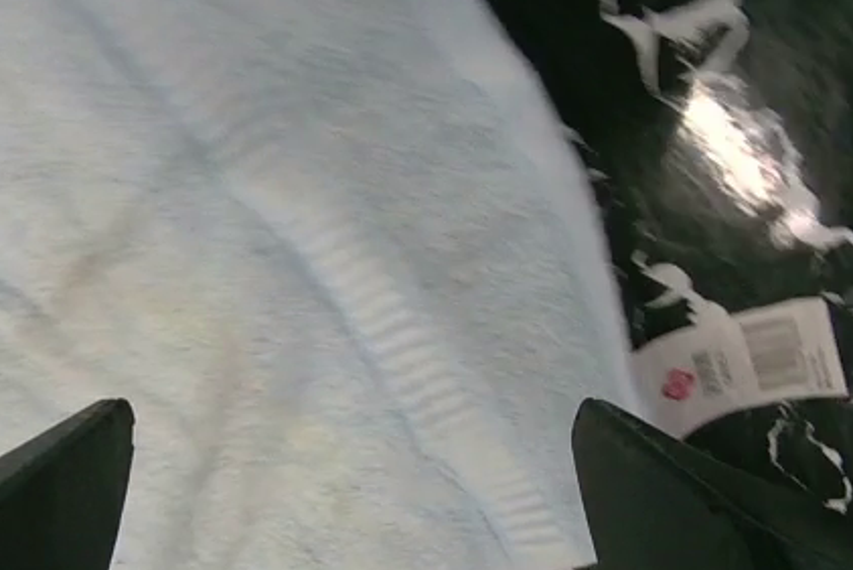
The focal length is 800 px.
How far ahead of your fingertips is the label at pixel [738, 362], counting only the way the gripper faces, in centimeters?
About 4.4 centimeters.

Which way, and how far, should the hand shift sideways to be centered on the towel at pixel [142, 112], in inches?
Left by 2.2 inches.

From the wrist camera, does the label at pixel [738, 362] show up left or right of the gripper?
Right.

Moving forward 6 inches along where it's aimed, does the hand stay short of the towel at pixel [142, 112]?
No.

